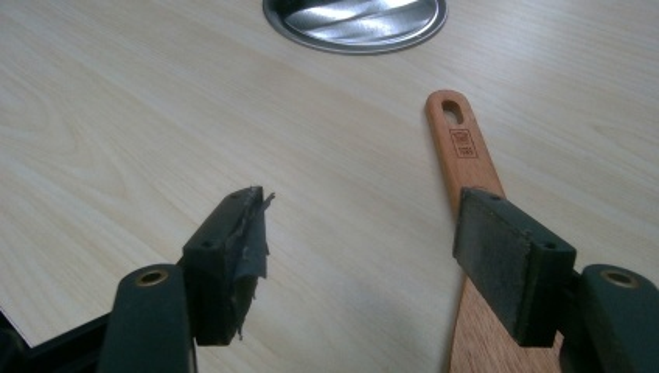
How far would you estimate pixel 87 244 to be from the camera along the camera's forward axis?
0.505ft

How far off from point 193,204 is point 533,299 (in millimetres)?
147

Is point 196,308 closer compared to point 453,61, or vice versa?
point 196,308

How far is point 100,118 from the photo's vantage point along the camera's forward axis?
0.20m

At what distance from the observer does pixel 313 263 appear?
0.15 m

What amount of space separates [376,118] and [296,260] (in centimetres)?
9.8

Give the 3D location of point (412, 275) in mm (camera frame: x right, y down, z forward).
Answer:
(36, 39, 147)

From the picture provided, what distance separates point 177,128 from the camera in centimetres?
19.4

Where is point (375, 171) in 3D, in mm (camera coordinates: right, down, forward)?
(24, -8, 178)

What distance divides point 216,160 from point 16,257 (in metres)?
0.10

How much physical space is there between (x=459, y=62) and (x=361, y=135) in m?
0.10

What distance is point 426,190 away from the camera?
6.77 inches

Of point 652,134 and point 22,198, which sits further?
point 652,134

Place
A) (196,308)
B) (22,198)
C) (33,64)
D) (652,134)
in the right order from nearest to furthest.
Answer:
(196,308) → (22,198) → (652,134) → (33,64)

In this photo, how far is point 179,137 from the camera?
190 mm

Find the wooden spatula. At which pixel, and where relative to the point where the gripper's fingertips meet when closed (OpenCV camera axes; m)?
[460,156], offset (0.058, -0.022, 0.059)

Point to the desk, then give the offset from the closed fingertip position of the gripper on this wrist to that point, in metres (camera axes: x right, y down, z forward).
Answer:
(117, 117), offset (-0.134, -0.047, 0.086)

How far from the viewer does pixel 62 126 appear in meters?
0.19

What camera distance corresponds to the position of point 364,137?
0.629 feet
